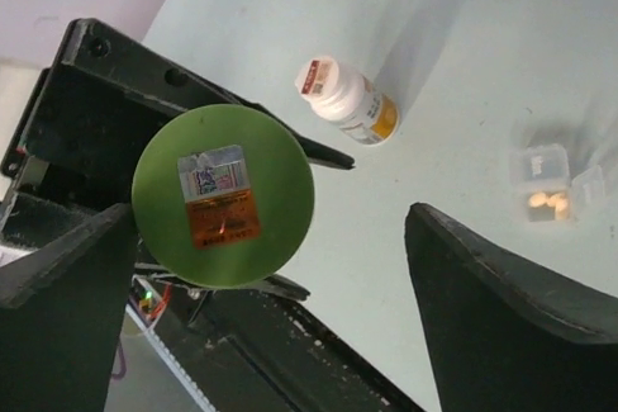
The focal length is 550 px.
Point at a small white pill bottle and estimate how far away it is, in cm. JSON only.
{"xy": [348, 96], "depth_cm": 43.8}
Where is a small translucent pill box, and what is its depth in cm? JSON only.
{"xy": [552, 184], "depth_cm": 40.2}
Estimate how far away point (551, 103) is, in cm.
42.4
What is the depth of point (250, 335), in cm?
52.4
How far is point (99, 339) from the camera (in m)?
0.12
